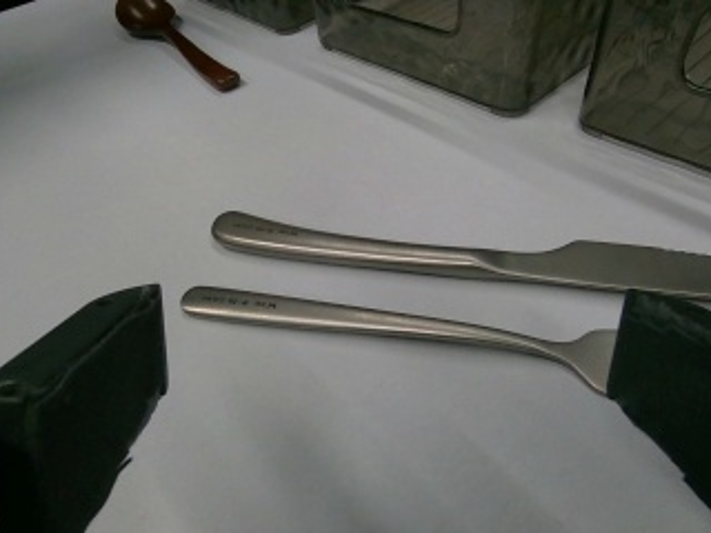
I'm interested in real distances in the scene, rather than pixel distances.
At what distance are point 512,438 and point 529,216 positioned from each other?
0.278 feet

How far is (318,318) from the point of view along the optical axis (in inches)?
6.45

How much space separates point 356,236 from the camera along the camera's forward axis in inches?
7.39

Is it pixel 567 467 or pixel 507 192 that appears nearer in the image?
pixel 567 467

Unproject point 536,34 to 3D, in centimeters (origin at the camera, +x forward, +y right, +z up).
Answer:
(20.7, 7.7, 9.8)

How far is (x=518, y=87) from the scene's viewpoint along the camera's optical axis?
21.8cm

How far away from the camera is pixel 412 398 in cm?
14.2

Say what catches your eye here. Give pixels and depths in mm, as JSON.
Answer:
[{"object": "fork", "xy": [389, 323], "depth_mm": 158}, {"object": "knife", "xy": [489, 258], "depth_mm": 168}]

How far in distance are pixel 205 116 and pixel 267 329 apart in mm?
153

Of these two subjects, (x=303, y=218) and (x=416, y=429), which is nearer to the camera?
(x=416, y=429)

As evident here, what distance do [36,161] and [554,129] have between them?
0.877 feet

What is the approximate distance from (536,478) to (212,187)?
0.571 feet

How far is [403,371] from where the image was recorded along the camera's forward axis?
0.485ft

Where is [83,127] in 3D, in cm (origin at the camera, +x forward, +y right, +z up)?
(27.6, -16.0, 8.2)

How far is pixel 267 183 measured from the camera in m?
0.22

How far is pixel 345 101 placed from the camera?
0.824 ft

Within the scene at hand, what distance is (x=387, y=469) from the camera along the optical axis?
130 mm

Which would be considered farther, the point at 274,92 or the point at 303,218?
the point at 274,92
